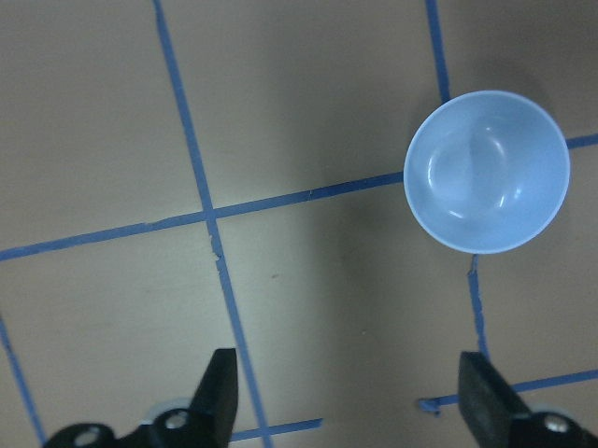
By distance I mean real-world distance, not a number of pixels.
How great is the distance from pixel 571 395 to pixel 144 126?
52.5 centimetres

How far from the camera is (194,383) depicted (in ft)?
1.564

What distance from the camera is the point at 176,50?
0.418m

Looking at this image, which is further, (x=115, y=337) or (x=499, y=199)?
(x=115, y=337)

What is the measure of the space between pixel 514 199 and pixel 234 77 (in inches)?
11.39

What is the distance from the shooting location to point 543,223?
375 mm

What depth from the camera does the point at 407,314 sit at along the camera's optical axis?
1.483 feet

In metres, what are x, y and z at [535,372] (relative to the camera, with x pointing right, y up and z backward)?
(0.247, -0.155, -0.456)

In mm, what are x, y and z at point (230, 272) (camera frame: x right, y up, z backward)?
(-74, -48, -453)

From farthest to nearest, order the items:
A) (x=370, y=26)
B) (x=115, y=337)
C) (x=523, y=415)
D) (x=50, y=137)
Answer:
(x=115, y=337) → (x=50, y=137) → (x=370, y=26) → (x=523, y=415)

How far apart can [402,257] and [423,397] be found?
0.158 metres

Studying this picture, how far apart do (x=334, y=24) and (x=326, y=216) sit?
0.182 m

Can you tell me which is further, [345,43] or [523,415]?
[345,43]

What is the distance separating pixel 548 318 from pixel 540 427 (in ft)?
1.305

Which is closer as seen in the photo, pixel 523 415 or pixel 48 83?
pixel 523 415

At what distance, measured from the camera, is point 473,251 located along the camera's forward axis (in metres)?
0.389

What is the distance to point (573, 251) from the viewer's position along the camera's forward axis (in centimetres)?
43.3

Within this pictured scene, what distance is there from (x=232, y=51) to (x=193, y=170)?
121 millimetres

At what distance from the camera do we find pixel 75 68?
1.394 feet

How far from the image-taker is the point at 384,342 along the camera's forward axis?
0.459 m

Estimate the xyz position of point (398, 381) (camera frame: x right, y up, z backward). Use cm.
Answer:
(10.4, -16.7, -46.5)

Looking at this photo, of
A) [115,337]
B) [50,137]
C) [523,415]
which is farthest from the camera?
[115,337]

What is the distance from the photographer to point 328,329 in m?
0.459
